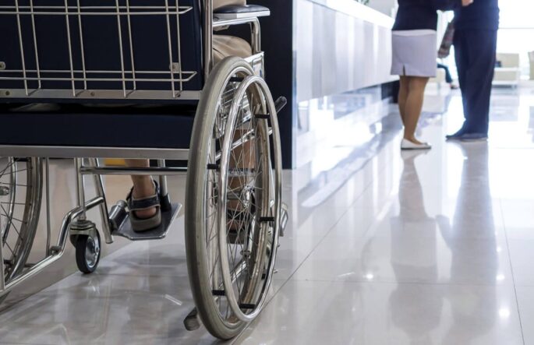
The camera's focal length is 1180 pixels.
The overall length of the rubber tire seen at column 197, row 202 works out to 0.54m.
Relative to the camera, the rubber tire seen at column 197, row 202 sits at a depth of 2.39m.
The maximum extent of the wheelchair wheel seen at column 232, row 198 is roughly 0.63m.
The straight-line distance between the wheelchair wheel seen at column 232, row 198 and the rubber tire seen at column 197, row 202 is 0.41m.
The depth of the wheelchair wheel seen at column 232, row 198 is 2.79m.
